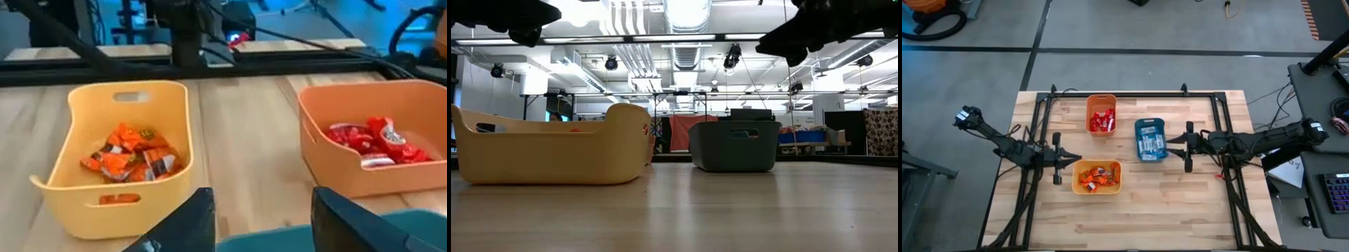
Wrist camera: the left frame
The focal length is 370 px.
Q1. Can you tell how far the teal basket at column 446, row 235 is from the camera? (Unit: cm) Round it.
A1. 28 centimetres

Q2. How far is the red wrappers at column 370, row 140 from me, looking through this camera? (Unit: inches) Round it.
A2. 18 inches

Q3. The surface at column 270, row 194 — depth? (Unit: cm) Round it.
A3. 42 centimetres

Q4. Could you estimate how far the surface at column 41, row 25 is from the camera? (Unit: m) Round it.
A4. 0.60 metres

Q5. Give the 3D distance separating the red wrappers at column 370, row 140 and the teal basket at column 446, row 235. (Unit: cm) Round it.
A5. 19 centimetres

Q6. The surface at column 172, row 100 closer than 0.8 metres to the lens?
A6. yes

